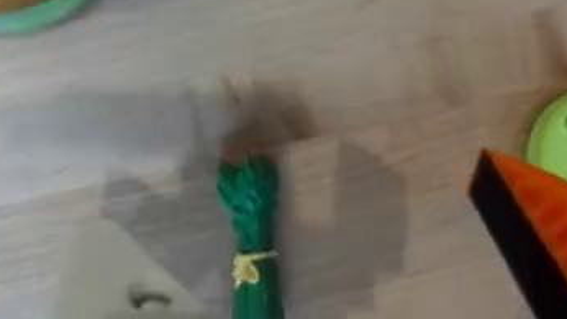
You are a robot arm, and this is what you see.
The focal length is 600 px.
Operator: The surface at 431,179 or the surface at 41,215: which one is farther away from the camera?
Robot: The surface at 431,179
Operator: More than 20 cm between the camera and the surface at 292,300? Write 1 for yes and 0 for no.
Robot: 1
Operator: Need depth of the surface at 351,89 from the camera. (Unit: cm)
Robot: 36 cm
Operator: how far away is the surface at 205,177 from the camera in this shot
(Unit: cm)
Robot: 34 cm
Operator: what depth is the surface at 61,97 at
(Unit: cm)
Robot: 32 cm
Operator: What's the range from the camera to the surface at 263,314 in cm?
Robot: 32 cm
